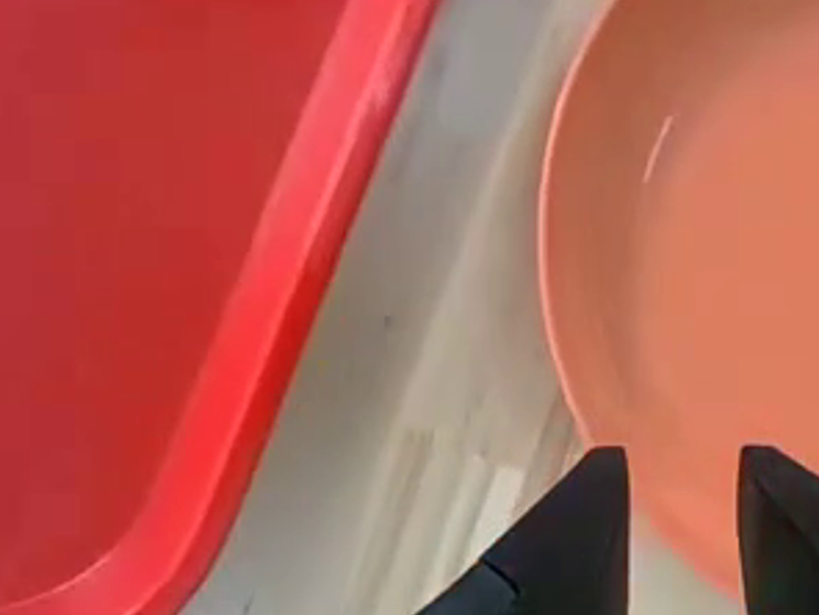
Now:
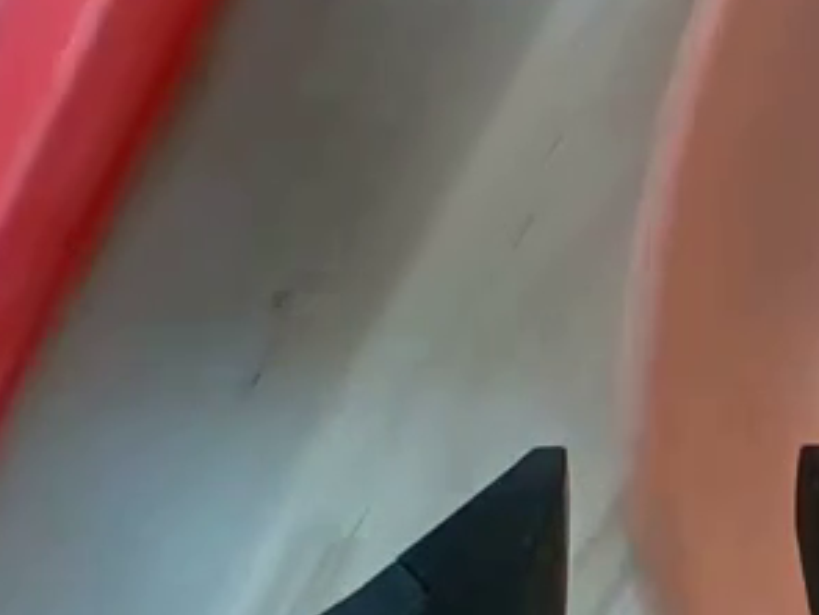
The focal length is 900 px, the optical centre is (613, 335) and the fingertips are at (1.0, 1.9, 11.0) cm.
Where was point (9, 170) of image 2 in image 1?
[277, 308]
